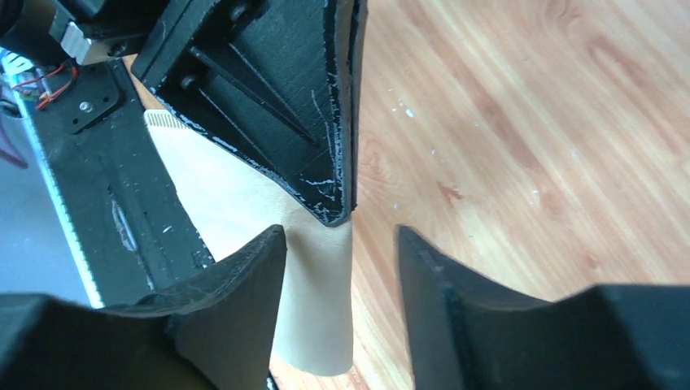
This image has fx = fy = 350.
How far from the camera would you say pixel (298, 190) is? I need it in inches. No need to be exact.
about 5 inches
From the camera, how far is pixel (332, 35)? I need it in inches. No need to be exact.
about 4 inches
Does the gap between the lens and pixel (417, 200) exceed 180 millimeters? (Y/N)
Y
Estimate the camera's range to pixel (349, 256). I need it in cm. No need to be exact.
about 15 centimeters
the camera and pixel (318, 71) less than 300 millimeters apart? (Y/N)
Y
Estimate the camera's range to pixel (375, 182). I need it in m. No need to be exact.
about 0.29 meters
